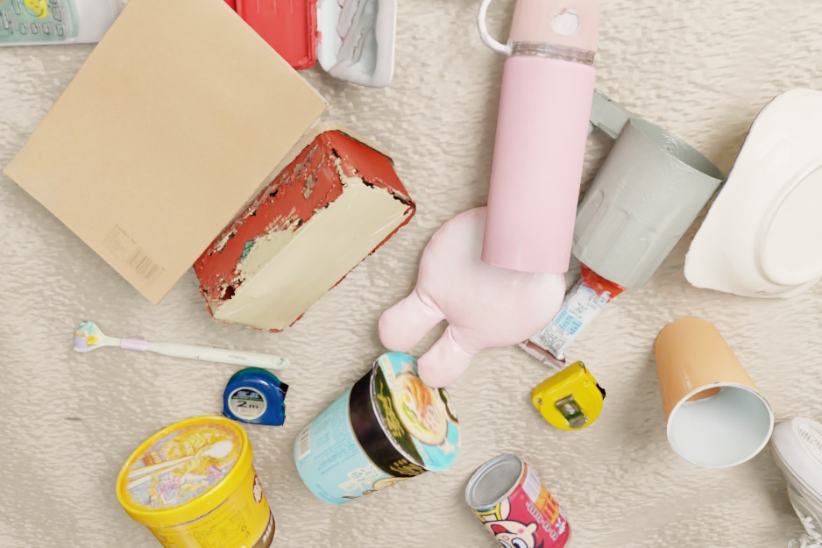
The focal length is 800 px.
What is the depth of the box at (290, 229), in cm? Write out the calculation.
Opposite edges: (218, 320), (385, 154)
Physical size ≈ 18.0 cm
Size in pixels = sqrt((385 - 218)^2 + (320 - 154)^2) = 235 px
Distance = focal length * physical size / size in pixels = 800 * 18.0 / 235 = 61.3 cm
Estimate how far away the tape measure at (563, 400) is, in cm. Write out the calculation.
Opposite edges: (545, 420), (597, 380)
Physical size ≈ 5.8 cm
Size in pixels = sqrt((597 - 545)^2 + (420 - 380)^2) = 66 px
Distance = focal length * physical size / size in pixels = 800 * 5.8 / 66 = 70.3 cm
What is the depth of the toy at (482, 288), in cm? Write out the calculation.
Opposite edges: (486, 208), (378, 334)
Physical size ≈ 13.7 cm
Size in pixels = sqrt((486 - 378)^2 + (334 - 208)^2) = 166 px
Distance = focal length * physical size / size in pixels = 800 * 13.7 / 166 = 66.0 cm
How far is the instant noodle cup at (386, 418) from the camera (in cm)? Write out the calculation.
Opposite edges: (320, 499), (439, 388)
Physical size ≈ 14.4 cm
Size in pixels = sqrt((439 - 320)^2 + (499 - 388)^2) = 163 px
Distance = focal length * physical size / size in pixels = 800 * 14.4 / 163 = 70.7 cm
